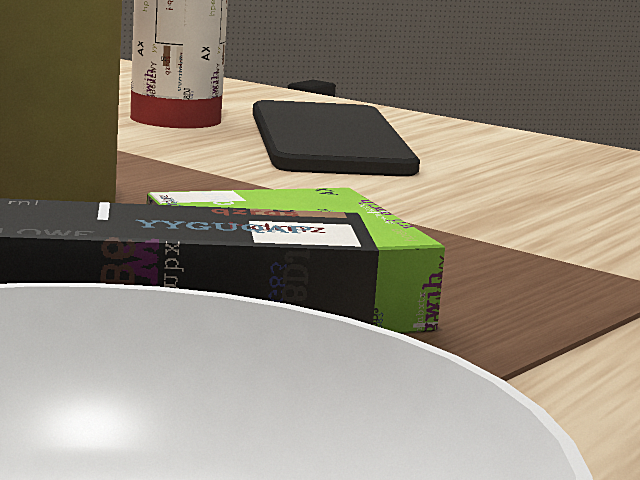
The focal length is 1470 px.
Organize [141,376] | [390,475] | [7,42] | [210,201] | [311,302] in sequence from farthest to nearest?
[7,42]
[210,201]
[311,302]
[141,376]
[390,475]

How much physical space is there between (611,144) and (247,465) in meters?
3.579

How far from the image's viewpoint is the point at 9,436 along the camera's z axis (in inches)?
12.85

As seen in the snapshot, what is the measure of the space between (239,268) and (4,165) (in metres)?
0.172

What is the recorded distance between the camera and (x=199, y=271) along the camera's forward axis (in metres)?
0.379

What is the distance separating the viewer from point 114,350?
1.128ft

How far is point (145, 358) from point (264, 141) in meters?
0.378

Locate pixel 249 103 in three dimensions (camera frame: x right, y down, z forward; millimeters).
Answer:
(-40, -77, 830)

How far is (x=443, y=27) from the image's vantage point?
11.636 feet

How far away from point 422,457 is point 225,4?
0.477 m

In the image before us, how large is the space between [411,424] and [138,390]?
0.067 metres

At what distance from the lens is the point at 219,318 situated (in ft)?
1.136

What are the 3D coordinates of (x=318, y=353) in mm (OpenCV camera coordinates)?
(0, 26, 336)

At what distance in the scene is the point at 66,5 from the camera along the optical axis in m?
0.516

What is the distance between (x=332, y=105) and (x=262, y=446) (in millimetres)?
483

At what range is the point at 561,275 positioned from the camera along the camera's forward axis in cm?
52.5

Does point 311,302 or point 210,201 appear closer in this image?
point 311,302

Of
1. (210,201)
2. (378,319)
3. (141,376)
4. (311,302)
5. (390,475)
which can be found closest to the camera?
(390,475)

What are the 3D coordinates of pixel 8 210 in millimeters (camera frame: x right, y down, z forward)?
(-83, -8, 393)

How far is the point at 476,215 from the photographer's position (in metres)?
0.611

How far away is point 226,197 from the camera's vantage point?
48.5cm

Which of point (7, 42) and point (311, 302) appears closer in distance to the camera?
point (311, 302)

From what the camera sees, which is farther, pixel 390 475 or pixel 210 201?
pixel 210 201
